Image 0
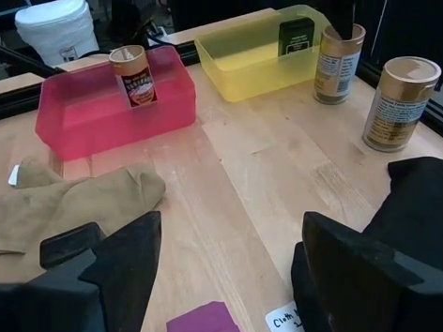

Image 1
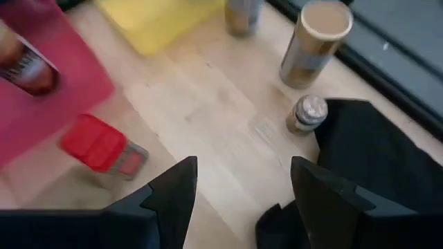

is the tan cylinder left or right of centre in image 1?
right

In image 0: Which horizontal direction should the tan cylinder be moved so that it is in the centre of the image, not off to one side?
left

